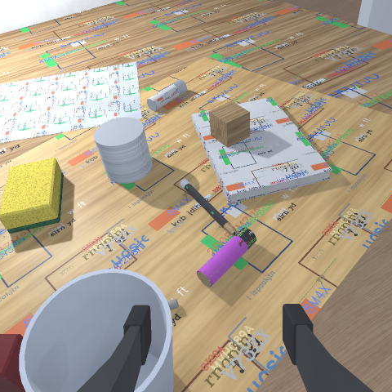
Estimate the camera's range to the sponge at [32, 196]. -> 388 millimetres
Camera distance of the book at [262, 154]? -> 426 millimetres
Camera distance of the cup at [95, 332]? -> 253 millimetres
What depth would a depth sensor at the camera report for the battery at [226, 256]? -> 321 millimetres
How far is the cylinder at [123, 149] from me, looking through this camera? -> 400 millimetres
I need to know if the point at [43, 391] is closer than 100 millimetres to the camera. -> no
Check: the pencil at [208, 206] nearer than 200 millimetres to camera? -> no
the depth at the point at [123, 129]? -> 417 millimetres
